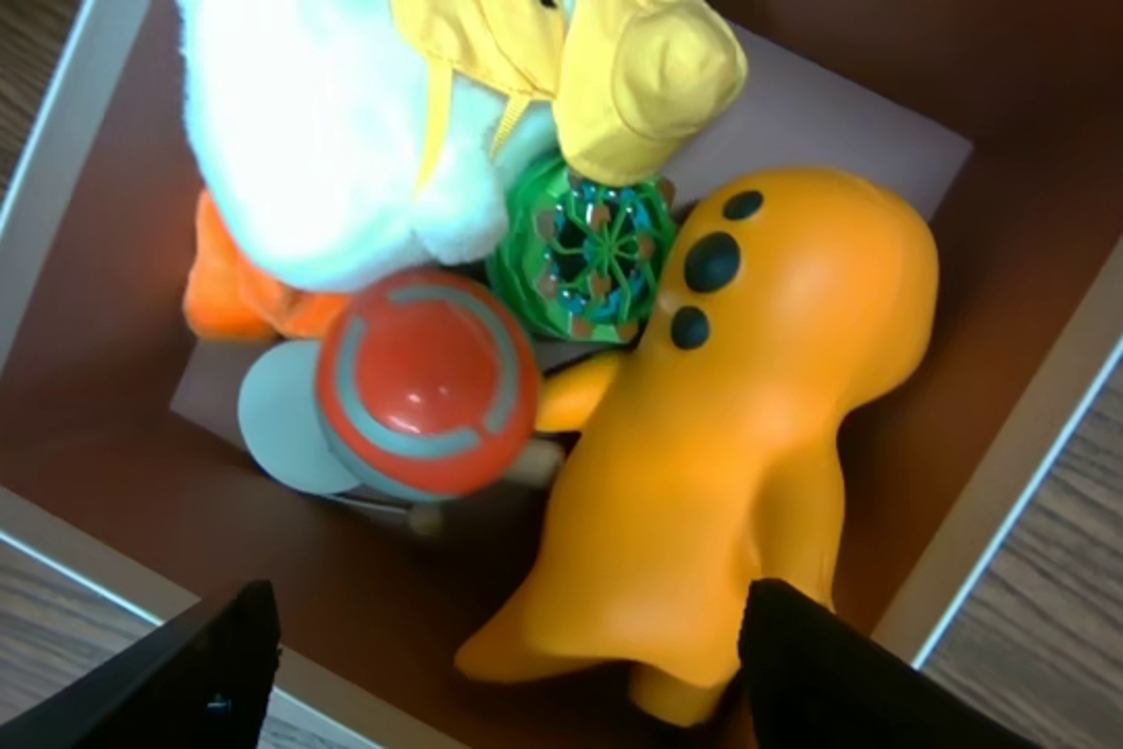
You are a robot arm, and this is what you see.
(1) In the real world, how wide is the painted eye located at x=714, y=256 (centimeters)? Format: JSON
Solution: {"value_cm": 1.2}
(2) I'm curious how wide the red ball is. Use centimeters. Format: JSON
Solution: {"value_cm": 5.1}
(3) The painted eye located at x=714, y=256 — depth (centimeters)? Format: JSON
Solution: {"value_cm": 14.7}
